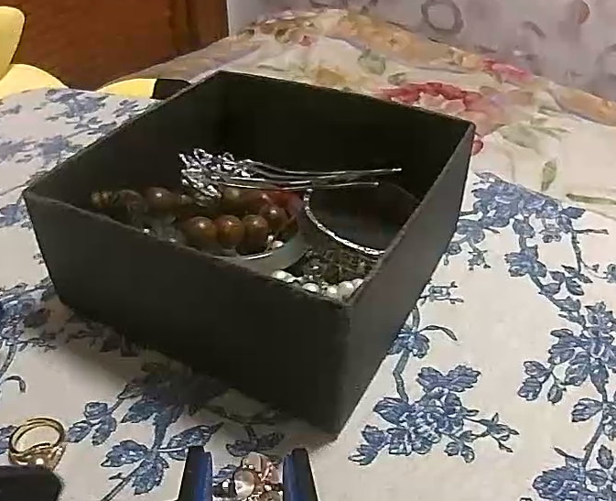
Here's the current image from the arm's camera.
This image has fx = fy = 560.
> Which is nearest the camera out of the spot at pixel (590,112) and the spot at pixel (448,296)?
The spot at pixel (448,296), it seems.
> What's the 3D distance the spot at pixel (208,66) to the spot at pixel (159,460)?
It's about 105.3 cm.
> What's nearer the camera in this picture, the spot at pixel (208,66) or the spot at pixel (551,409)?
Should be the spot at pixel (551,409).
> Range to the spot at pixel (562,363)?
Approximately 19.6 cm.
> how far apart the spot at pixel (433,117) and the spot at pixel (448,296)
Estimated: 7.4 cm.
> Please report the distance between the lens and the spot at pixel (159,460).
The spot at pixel (159,460) sits about 16.3 cm away.
